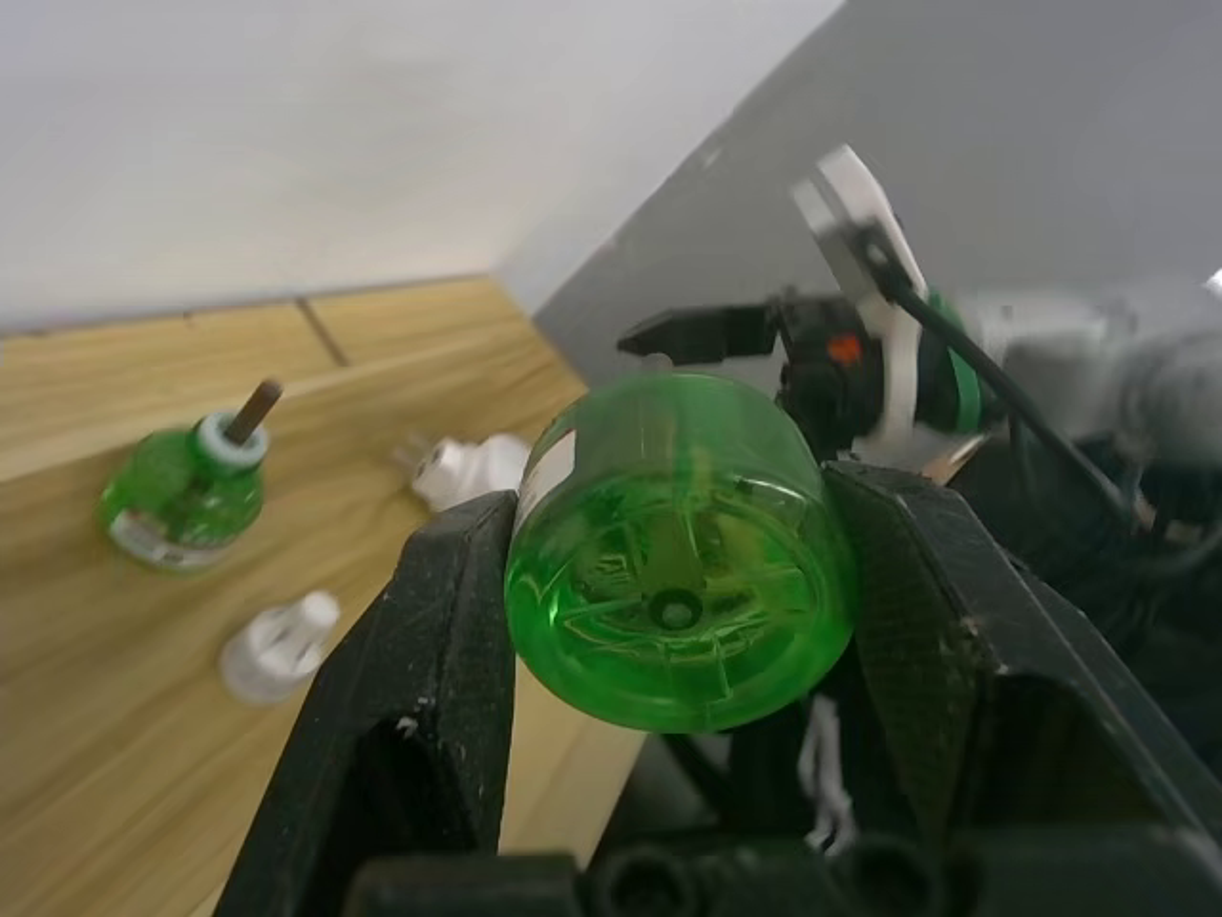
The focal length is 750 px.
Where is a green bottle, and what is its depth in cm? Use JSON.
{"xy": [676, 553], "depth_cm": 9.2}
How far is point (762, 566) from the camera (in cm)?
9.1
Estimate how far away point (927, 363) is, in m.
0.279
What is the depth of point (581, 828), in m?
0.316
